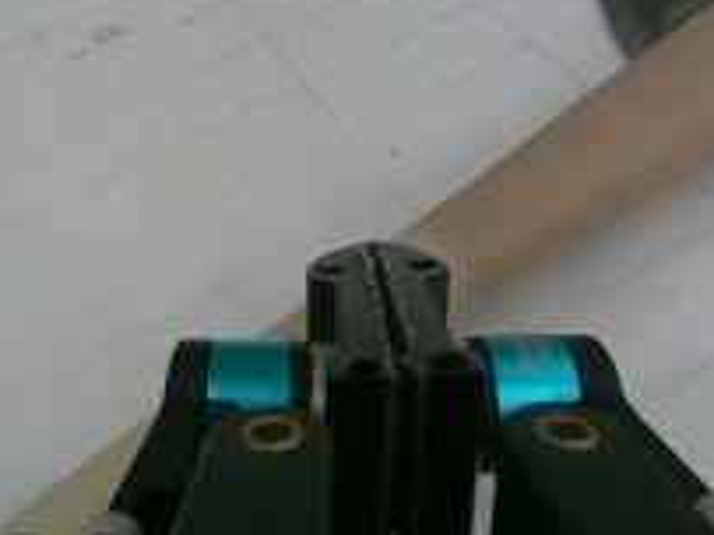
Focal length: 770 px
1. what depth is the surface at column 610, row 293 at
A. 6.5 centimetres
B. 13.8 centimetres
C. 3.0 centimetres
B. 13.8 centimetres
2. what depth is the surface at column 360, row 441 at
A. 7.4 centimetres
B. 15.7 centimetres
A. 7.4 centimetres
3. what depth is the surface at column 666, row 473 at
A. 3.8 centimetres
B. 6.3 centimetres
B. 6.3 centimetres
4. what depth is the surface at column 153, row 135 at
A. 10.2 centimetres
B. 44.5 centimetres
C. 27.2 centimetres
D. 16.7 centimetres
D. 16.7 centimetres
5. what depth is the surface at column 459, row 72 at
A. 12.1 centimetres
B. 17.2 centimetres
B. 17.2 centimetres
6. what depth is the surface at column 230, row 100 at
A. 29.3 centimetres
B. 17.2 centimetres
B. 17.2 centimetres
